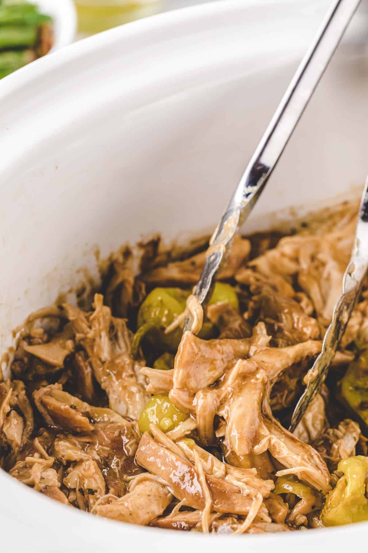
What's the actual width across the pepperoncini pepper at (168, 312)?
~29 mm.

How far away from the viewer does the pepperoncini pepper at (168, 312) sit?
~391 mm.

